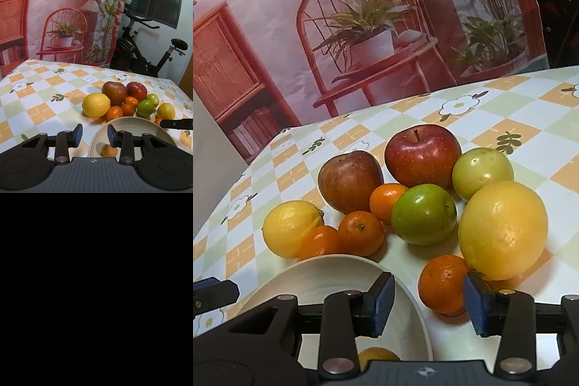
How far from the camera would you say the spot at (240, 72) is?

75.7 cm.

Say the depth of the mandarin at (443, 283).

16.8 cm.

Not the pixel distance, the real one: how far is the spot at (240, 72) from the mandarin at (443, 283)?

85.0 cm.

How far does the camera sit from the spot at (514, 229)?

15.1 cm.

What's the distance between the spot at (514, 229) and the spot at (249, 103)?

86.4 cm.

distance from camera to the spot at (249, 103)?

81.1 cm.

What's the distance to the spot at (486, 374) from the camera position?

5.0 cm.

